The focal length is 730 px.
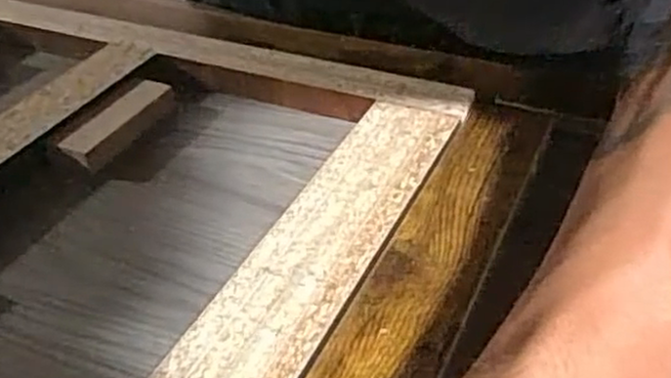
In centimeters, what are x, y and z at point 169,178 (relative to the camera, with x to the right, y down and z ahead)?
(-9.3, -0.6, 40.5)

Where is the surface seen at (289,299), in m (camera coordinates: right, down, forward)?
(-0.019, 0.045, 0.296)

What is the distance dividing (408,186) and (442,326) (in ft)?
0.282

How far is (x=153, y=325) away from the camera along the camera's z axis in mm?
312

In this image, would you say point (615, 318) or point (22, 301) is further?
point (22, 301)

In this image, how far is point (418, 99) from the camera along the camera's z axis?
0.416 m

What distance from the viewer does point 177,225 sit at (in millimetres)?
371

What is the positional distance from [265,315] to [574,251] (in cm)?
13.3

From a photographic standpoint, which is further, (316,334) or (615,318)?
(316,334)

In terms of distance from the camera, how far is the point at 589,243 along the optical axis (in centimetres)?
20.2

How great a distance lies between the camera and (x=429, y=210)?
34.7 centimetres

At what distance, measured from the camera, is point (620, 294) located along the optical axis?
187mm

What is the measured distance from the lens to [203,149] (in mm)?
421

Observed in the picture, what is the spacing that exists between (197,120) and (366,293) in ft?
0.609

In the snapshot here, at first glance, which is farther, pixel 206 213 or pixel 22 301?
pixel 206 213

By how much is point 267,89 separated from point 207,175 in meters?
0.077

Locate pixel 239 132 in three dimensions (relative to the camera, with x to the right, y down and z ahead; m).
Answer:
(-0.057, -0.034, 0.431)

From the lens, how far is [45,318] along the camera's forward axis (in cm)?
31.2

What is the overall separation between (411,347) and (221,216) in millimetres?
136

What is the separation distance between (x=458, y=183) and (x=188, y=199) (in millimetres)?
143

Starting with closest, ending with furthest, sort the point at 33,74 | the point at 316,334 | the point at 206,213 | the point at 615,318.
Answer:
the point at 615,318, the point at 316,334, the point at 206,213, the point at 33,74

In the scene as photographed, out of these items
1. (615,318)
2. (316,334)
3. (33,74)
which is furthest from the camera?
(33,74)

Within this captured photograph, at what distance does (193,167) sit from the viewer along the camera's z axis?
16.18 inches
